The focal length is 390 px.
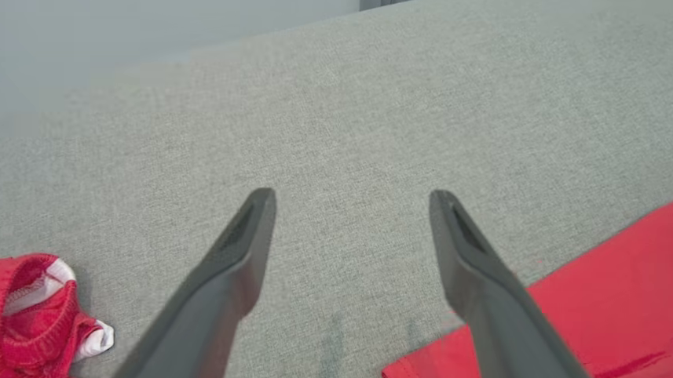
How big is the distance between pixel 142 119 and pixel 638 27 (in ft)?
1.671

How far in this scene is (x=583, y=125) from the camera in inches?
12.77

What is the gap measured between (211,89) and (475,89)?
244mm

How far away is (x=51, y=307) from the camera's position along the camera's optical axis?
251mm

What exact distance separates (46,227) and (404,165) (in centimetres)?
28.6

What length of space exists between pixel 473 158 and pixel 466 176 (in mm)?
19

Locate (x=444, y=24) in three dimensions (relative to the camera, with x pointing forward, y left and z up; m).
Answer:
(0.398, -0.113, 0.174)

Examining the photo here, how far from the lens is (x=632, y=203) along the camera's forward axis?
0.291 meters

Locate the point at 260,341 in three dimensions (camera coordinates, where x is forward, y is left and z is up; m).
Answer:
(0.252, 0.050, -0.100)

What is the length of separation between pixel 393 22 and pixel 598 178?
250mm

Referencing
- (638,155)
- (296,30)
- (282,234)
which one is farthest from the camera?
(296,30)

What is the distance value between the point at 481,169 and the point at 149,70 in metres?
0.330

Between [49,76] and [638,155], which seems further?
[49,76]

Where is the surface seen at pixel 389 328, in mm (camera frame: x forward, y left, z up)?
(254, -35, -92)

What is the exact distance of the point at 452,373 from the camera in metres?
0.227

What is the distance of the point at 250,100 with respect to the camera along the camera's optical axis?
0.347 metres

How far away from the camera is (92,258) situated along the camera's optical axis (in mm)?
282

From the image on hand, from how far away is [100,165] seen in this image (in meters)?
0.321

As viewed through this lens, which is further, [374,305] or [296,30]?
[296,30]

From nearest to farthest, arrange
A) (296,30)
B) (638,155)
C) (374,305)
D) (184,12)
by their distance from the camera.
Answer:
(374,305) < (638,155) < (296,30) < (184,12)

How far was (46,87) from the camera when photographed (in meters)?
0.666

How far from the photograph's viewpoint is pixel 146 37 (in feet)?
2.121

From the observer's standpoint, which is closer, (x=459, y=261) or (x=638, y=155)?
(x=459, y=261)
